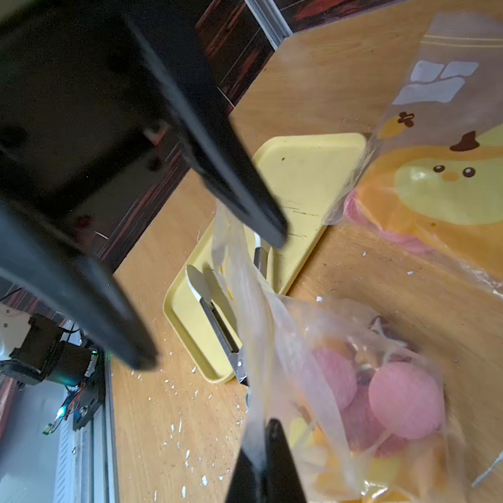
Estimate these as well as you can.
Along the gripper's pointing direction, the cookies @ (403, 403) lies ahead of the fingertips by 2.4 in.
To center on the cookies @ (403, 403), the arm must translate right.
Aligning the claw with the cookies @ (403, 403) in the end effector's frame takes 3.3 in right and 2.3 in down.
